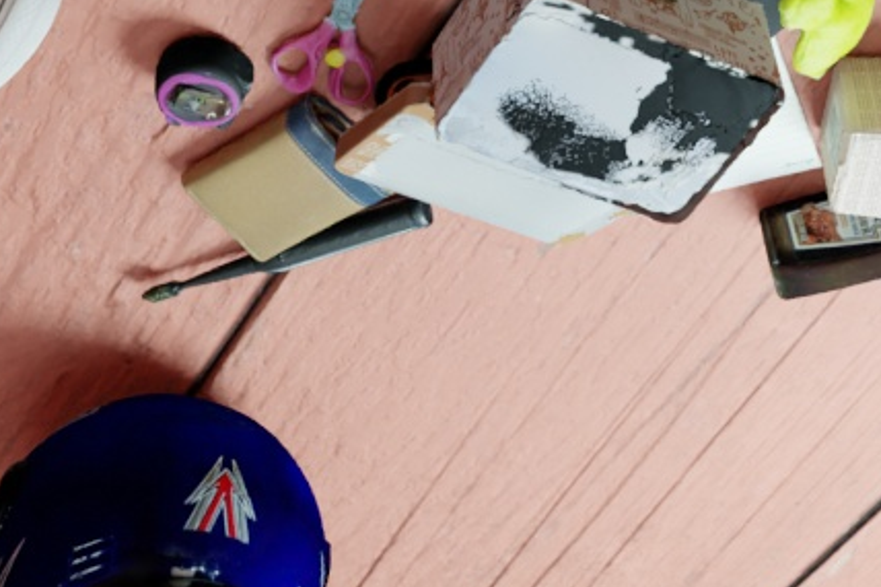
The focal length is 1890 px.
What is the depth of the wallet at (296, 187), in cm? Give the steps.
Edge pixels: (196, 202), (353, 121)
Real size across the view ≈ 11.6 cm
Apparent size = sqrt((353 - 196)^2 + (202 - 121)^2) = 177 px
Distance from the camera = focal length * real size / apparent size = 1890 * 11.6 / 177 = 123.9 cm
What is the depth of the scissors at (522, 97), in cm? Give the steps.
Edge pixels: (441, 115), (625, 115)
Real size across the view ≈ 11.9 cm
Apparent size = 625 - 441 = 184 px
Distance from the camera = focal length * real size / apparent size = 1890 * 11.9 / 184 = 122.2 cm
